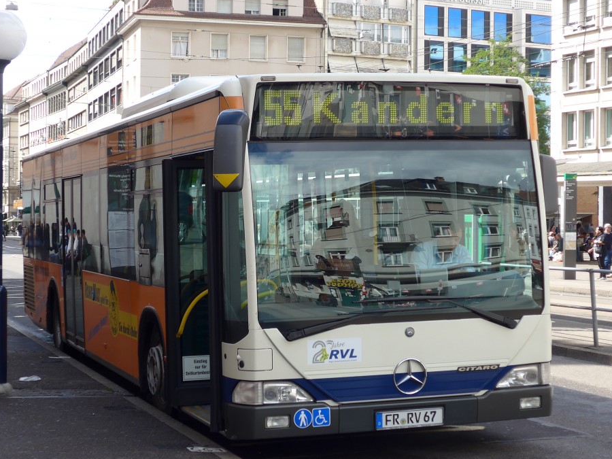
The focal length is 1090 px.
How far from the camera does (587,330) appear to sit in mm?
14762

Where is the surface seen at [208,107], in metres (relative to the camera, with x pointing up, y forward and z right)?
(0.85, 7.55, -0.68)

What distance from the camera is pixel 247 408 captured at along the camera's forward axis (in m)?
6.89

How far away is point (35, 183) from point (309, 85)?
340 inches

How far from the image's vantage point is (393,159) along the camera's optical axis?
7200 millimetres

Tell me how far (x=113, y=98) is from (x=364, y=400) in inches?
2879

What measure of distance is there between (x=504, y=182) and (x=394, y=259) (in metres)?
1.01

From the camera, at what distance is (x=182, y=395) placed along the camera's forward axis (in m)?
8.48

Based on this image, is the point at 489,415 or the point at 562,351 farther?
the point at 562,351

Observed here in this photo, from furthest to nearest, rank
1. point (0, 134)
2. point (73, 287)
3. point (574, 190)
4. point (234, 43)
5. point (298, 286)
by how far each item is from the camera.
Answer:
point (234, 43), point (574, 190), point (73, 287), point (0, 134), point (298, 286)

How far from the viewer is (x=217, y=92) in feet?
23.9

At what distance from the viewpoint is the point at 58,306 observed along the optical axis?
44.6 ft

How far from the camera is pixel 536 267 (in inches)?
295

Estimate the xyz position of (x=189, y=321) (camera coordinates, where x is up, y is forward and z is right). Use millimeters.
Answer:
(-712, 8349, -898)

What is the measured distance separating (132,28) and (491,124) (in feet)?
222

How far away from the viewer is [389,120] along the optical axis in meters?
7.32

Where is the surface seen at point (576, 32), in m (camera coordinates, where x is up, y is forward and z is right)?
(9.69, 53.71, 13.31)

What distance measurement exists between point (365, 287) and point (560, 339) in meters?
8.08

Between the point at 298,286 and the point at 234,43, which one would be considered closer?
the point at 298,286

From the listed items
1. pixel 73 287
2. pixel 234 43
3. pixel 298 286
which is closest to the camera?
pixel 298 286

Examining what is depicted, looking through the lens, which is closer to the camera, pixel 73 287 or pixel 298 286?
pixel 298 286

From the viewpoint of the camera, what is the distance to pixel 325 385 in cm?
699

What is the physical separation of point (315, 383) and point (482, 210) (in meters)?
1.63
